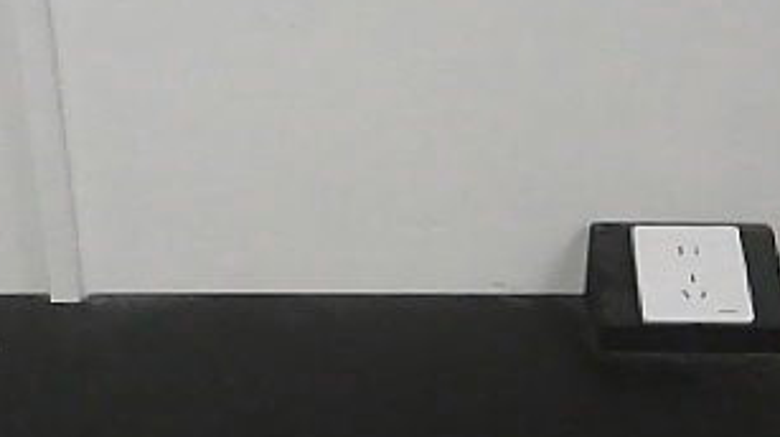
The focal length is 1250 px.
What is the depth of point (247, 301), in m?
1.05
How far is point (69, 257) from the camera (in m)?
1.02
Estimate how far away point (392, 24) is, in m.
0.96
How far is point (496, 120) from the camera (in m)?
0.99
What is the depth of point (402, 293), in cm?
104.9
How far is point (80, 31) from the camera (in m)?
0.96
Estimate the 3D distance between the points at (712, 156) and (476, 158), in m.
0.19
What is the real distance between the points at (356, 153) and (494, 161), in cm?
11.0
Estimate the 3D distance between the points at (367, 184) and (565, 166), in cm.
16.0
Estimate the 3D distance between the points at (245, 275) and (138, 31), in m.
0.22
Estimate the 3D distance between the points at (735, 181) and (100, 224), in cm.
51.7
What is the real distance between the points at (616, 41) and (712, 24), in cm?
7.4
